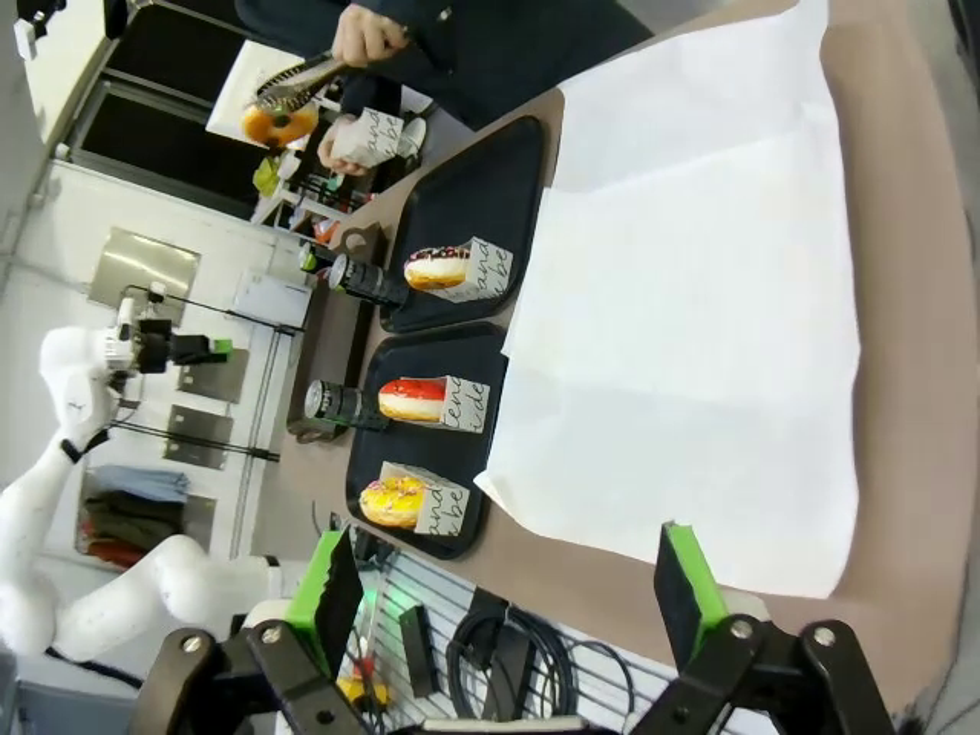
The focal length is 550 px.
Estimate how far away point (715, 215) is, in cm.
39.1
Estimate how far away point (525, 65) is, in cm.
70.3
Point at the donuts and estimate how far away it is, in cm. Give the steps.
Pixel: (438, 268)
Opposite edges: (437, 250), (437, 288)
Size in the image = 288 - 250 = 38 px
Actual size ~ 4.2 cm
Distance = focal length * actual size / size in the image = 550 * 4.2 / 38 = 60.8 cm
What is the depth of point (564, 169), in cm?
52.4
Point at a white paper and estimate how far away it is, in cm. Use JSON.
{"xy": [689, 305], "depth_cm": 39.1}
